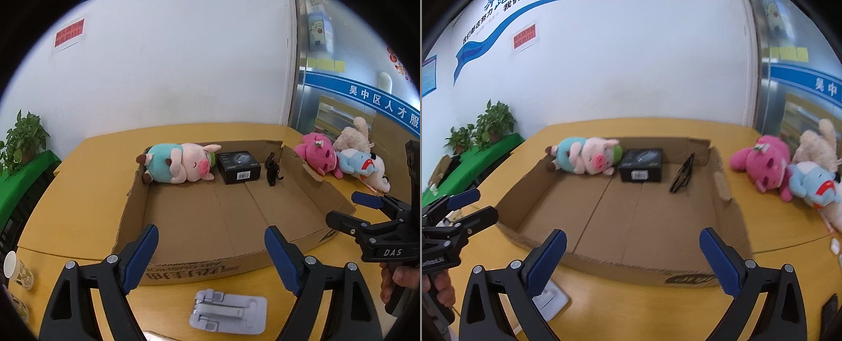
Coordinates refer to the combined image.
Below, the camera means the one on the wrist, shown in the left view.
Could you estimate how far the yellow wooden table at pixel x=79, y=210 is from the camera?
29.2 cm
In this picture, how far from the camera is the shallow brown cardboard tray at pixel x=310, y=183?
37.4 cm
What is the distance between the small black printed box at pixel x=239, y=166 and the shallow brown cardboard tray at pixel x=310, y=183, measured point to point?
20.1 cm
